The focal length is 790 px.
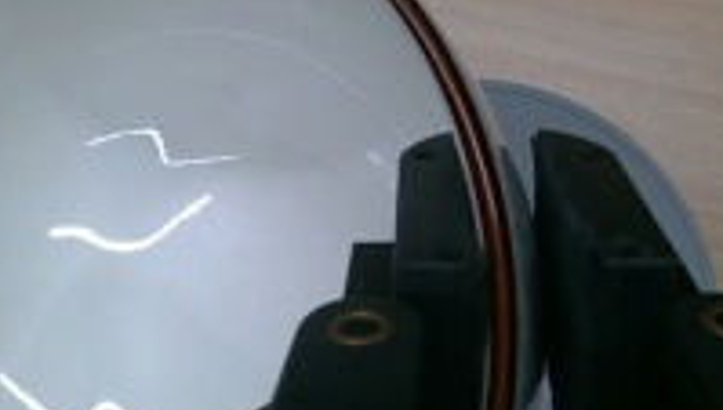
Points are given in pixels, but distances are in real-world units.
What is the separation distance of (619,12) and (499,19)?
0.151ft

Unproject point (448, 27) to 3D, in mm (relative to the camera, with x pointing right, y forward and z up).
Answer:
(33, 287, 66)

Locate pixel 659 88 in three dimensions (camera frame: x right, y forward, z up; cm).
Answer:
(11.0, 28.0, 4.3)

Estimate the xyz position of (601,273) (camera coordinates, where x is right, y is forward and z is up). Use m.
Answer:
(0.023, 0.075, -0.007)

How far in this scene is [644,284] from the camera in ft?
0.244

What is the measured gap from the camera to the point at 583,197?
0.286ft

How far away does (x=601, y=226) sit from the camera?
8.1cm

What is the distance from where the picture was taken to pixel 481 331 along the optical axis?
3.03 inches

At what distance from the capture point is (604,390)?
0.253 feet

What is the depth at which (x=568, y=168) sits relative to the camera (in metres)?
0.094

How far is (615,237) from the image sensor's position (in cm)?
7.8

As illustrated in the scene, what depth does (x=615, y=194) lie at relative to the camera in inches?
3.44

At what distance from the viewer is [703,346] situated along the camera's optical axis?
6.6cm
